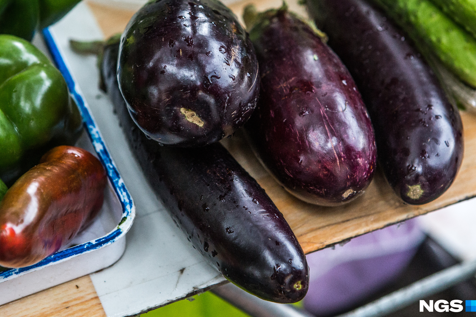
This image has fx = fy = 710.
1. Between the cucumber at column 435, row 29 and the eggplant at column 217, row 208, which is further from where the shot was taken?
The cucumber lies farther out.
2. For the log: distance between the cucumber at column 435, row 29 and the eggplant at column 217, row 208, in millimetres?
Somewhere around 229 millimetres.
